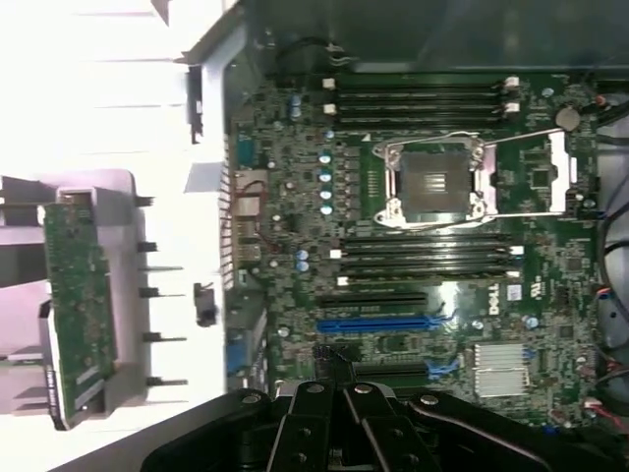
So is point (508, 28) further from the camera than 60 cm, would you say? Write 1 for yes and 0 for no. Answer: 0
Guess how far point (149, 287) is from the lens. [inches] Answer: ~13.3 in
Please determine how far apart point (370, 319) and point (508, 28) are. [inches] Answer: ~9.2 in
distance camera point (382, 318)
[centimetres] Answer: ~32.3 cm
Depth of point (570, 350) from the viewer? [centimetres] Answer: ~33.0 cm
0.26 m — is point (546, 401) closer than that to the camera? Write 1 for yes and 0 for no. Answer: 0
